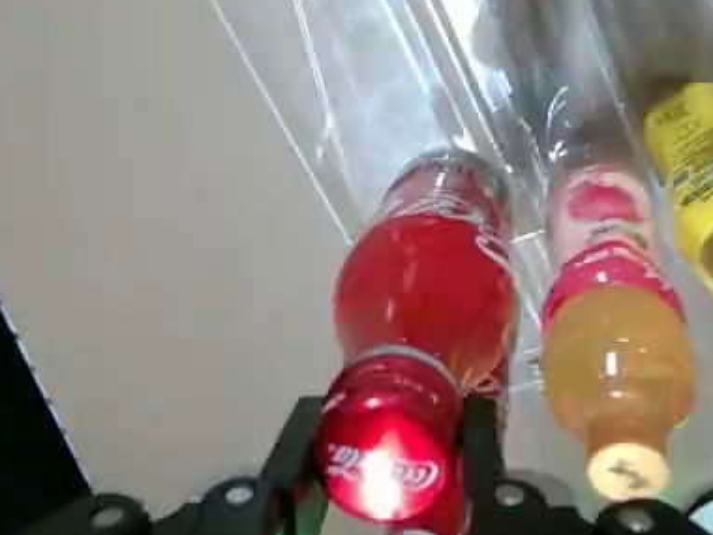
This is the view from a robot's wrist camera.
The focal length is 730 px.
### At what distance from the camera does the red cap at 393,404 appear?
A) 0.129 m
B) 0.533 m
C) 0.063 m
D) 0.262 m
A)

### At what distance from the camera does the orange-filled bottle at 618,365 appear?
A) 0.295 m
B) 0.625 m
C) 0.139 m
A)

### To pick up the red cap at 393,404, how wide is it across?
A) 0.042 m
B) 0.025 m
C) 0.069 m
B)

